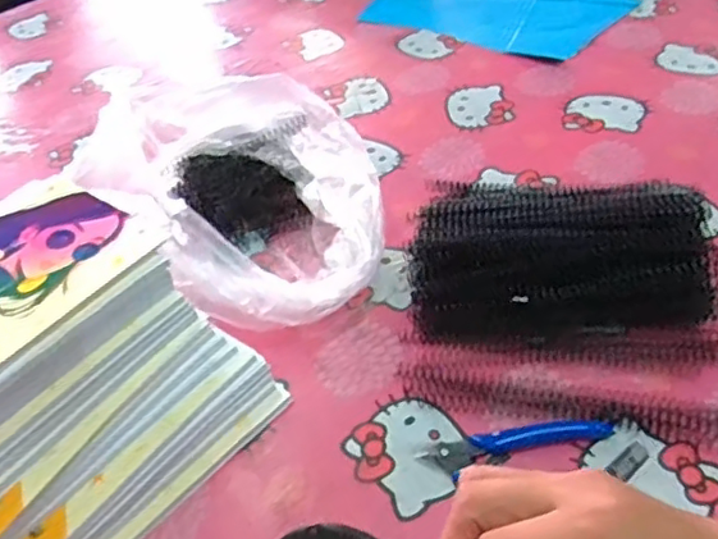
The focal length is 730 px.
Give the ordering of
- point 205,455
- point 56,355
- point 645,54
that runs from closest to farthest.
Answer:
1. point 56,355
2. point 205,455
3. point 645,54

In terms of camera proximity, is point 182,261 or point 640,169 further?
point 640,169

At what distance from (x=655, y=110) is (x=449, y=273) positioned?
330mm

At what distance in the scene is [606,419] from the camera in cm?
48.8

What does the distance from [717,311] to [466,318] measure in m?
0.18

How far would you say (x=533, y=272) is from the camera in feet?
1.79

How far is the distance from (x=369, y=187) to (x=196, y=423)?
22.1 cm

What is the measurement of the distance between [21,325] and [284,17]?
0.68m

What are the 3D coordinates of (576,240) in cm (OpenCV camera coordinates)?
(16.7, -2.3, 54.9)

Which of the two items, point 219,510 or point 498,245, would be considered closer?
point 219,510

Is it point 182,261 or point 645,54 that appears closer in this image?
point 182,261

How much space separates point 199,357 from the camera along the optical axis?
50.9 cm

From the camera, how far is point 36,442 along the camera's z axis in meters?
0.45

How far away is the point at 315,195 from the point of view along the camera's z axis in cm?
60.1

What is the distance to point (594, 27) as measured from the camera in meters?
0.86

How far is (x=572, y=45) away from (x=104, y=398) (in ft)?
2.10

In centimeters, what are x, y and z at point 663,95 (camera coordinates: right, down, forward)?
(32.0, -18.3, 74.1)

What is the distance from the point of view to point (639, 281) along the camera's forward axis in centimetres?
54.0

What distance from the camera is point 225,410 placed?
0.51 m

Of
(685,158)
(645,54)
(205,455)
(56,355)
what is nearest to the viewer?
(56,355)

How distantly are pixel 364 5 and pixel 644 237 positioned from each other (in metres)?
0.59

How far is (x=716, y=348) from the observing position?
511mm

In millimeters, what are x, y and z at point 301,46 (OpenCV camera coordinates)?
(-74, -287, 921)
